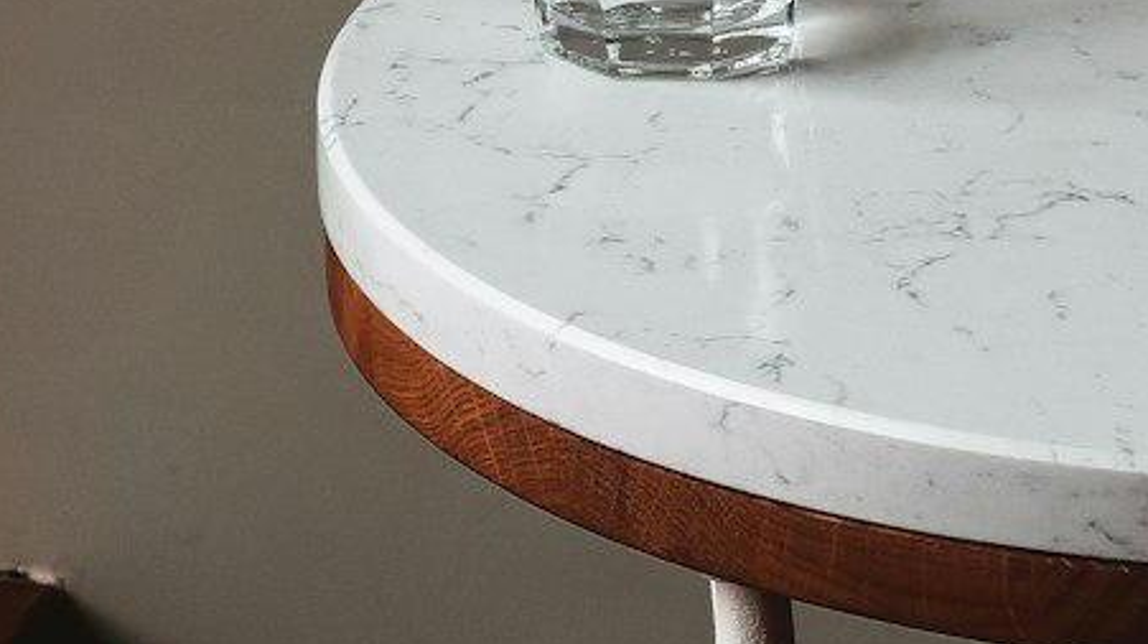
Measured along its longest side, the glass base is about 5 cm.
